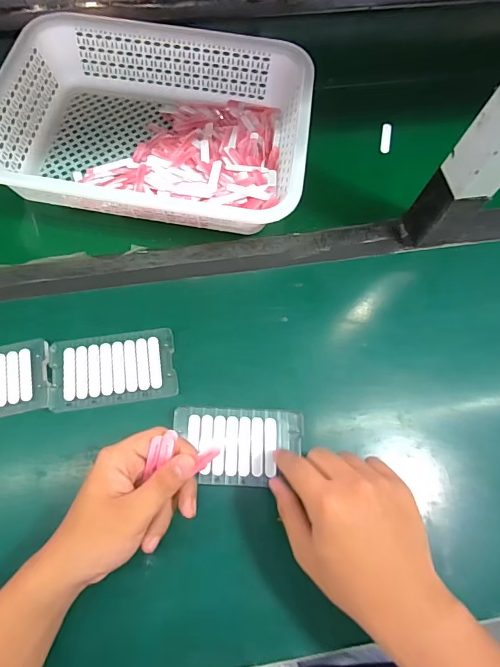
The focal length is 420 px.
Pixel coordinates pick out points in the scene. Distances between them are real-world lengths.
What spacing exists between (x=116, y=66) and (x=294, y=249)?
0.353 metres

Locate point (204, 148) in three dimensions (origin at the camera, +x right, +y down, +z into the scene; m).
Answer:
(-0.057, -0.233, 0.505)

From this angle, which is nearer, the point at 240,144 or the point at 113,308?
the point at 113,308

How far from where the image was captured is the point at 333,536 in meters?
0.308

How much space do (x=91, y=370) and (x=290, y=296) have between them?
0.220m

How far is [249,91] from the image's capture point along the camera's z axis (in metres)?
0.539

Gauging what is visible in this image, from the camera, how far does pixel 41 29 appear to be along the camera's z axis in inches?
18.40

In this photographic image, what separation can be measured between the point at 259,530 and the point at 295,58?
517mm

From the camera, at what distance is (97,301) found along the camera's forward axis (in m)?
0.412

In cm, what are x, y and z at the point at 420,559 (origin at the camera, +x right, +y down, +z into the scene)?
(11.6, 15.4, 31.7)

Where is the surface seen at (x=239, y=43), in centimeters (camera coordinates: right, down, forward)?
(-1.3, -36.1, 49.1)

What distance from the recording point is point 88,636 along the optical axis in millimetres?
353

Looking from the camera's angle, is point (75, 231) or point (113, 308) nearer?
point (113, 308)

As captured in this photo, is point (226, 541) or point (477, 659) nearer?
point (477, 659)

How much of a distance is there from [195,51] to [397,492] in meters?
0.536

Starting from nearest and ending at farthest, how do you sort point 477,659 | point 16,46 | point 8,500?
point 477,659, point 8,500, point 16,46

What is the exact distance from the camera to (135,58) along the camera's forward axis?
515mm

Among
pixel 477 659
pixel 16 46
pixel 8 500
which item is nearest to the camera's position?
pixel 477 659

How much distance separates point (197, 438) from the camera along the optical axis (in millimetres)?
403

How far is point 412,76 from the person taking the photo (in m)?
0.682

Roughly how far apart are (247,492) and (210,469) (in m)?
0.039

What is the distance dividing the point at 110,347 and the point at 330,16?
2.109 ft

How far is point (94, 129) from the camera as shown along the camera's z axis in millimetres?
527
